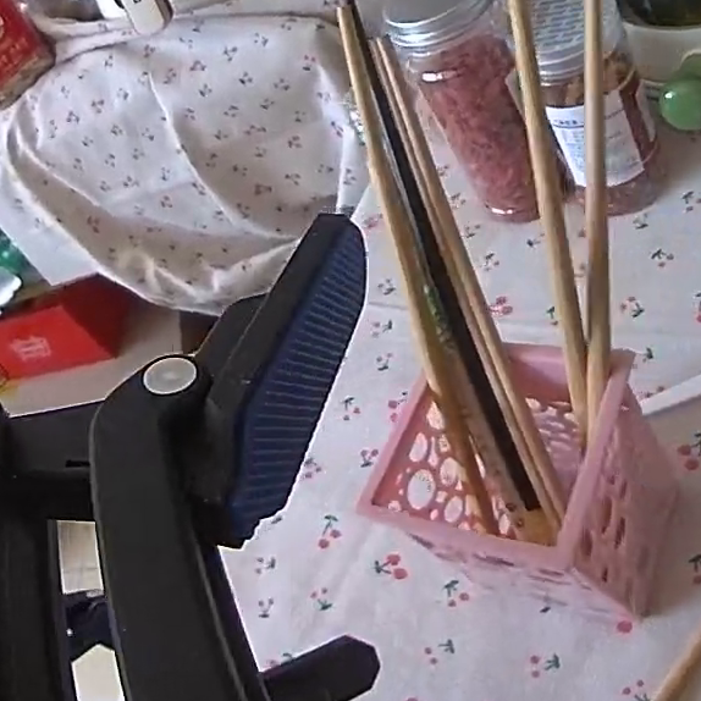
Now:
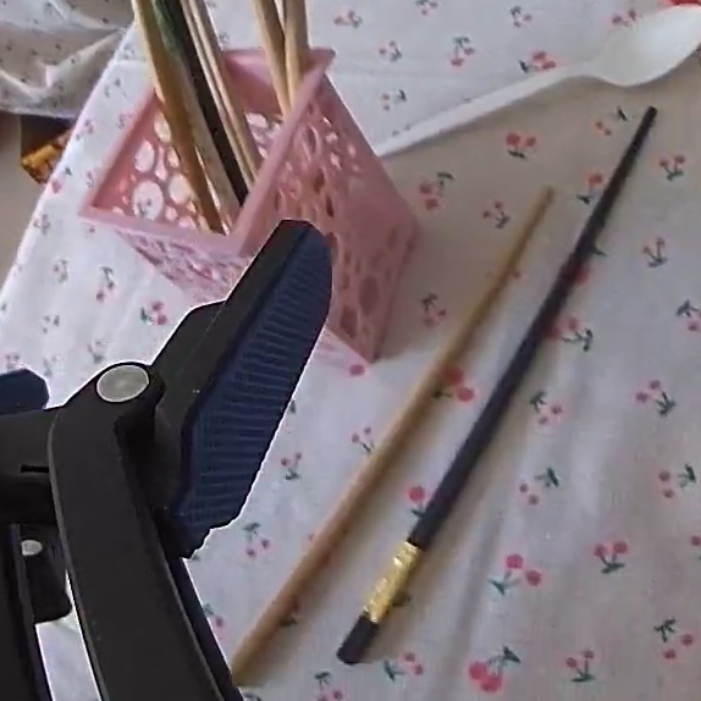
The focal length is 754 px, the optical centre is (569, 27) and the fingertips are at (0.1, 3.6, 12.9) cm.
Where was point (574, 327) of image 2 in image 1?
out of view
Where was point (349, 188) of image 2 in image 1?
[634, 470]
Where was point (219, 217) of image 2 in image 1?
[488, 496]
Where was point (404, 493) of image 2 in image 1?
out of view
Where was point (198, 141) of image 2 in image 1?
[473, 430]
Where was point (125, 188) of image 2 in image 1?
[401, 481]
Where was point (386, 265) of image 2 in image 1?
[654, 529]
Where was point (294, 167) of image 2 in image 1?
[604, 476]
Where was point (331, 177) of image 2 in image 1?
[622, 467]
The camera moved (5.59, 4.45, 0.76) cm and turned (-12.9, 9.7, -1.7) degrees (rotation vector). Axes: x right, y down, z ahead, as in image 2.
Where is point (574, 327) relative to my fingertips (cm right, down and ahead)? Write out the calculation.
In image 1: out of view, so can't triangulate
Depth ≈ 26.1 cm
Right of the camera ≈ 0.2 cm
Down from the camera ≈ 11.0 cm
From the fingertips = (right, down, depth) - fingertips = (0.2, 11.0, 26.1) - (0.1, 3.6, 12.9) = (0.1, 7.4, 13.2) cm
Between the fingers? no
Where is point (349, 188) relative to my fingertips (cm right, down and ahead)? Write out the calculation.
In image 1: (634, 470)
Lens distortion: too large to triangulate
Depth ≈ 25.7 cm
Right of the camera ≈ -7.8 cm
Down from the camera ≈ 5.8 cm
From the fingertips = (right, down, depth) - fingertips = (-7.8, 5.8, 25.7) - (0.1, 3.6, 12.9) = (-7.9, 2.2, 12.8) cm
Between the fingers? no
